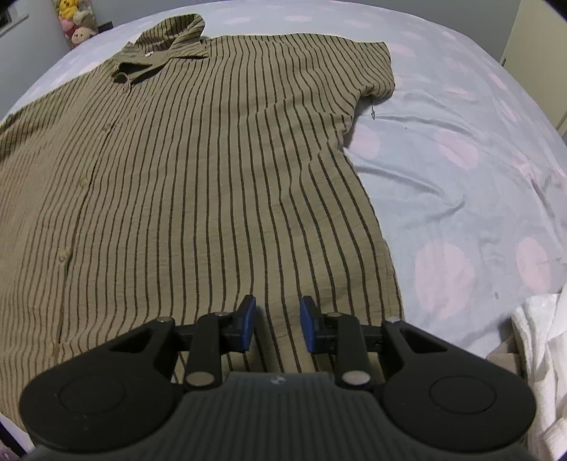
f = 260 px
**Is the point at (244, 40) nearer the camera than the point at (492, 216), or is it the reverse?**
the point at (492, 216)

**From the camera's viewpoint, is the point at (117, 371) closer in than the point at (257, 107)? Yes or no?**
yes

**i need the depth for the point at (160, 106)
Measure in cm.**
29.3 cm

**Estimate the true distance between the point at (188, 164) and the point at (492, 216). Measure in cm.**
34.2 cm

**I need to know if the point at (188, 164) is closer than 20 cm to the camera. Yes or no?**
no

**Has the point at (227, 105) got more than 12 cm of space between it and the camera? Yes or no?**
yes

